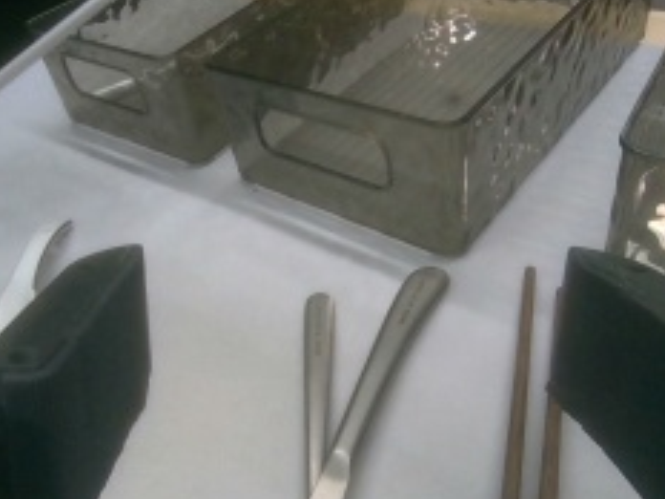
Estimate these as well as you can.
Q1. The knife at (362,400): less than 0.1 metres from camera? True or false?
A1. False.

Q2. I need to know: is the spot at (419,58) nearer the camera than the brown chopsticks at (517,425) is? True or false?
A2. False.

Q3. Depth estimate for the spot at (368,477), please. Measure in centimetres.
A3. Approximately 22.8 centimetres.

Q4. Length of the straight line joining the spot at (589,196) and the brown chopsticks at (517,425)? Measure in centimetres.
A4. Approximately 14.2 centimetres.

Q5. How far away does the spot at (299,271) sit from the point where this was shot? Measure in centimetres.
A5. Approximately 31.2 centimetres.

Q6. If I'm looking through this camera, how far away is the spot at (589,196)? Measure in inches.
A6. Approximately 12.7 inches.

